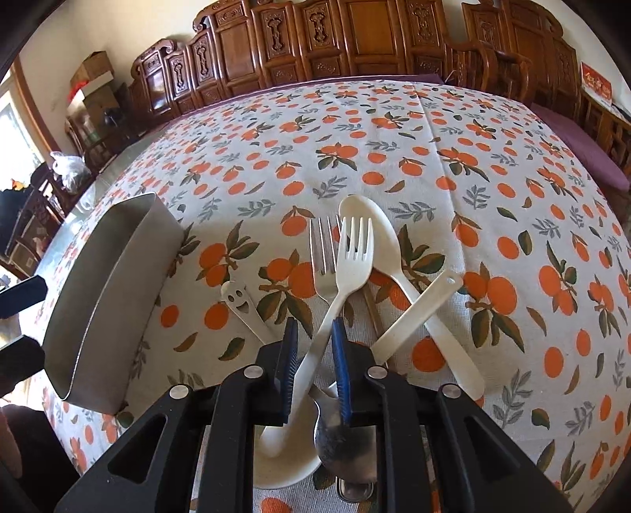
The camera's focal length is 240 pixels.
viewer distance to the white ladle spoon located at 418,316: 11.7cm.
depth to the low white bowl located at 288,454: 10.1cm.
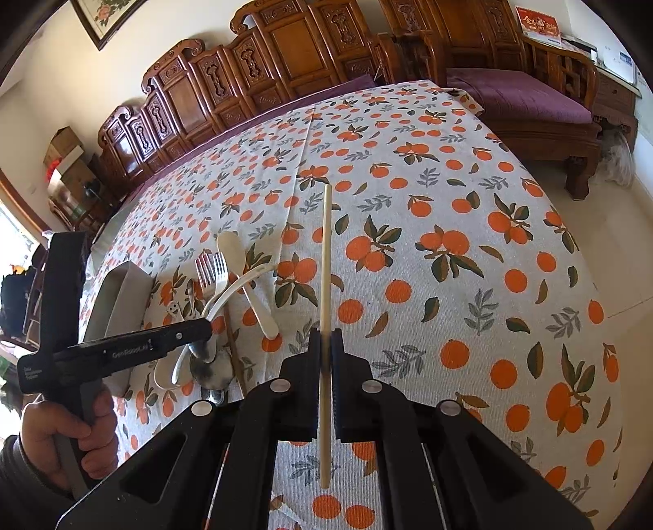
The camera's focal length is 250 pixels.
viewer distance to the point at 427,244: 20.8cm.
depth to the point at 471,93: 49.9cm.
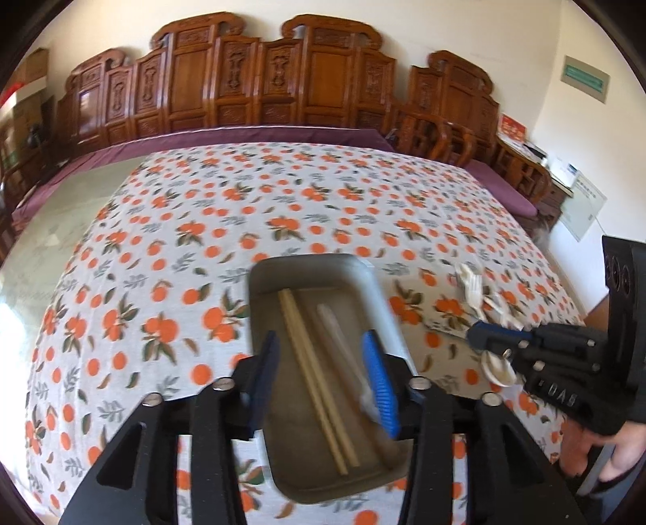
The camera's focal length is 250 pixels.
viewer distance to the orange-print bench located at 161,250: 29.0cm.
depth to the pale plastic utensil located at 337,335: 24.7cm.
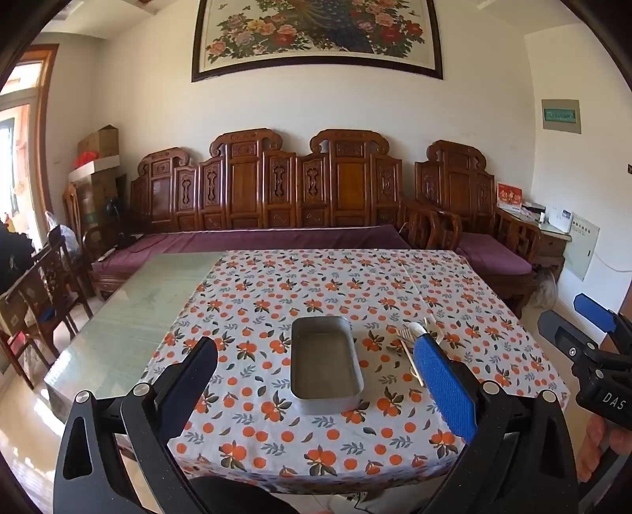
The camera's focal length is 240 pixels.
viewer distance to the empty grey metal tin located at 326,362: 47.7cm.
depth to the point at 123,292: 68.9cm.
